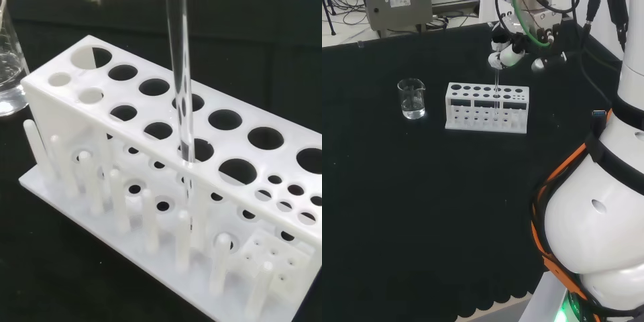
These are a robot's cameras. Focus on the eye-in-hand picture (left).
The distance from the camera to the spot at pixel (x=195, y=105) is 28 centimetres.
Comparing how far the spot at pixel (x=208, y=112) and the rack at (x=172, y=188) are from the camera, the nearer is the spot at pixel (x=208, y=112).
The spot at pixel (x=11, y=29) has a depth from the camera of 36 centimetres.
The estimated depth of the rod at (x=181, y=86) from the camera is 19 centimetres.
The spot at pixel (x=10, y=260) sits 30 centimetres from the camera.
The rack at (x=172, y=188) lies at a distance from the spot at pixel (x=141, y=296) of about 9 centimetres.
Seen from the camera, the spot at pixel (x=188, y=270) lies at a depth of 28 centimetres.
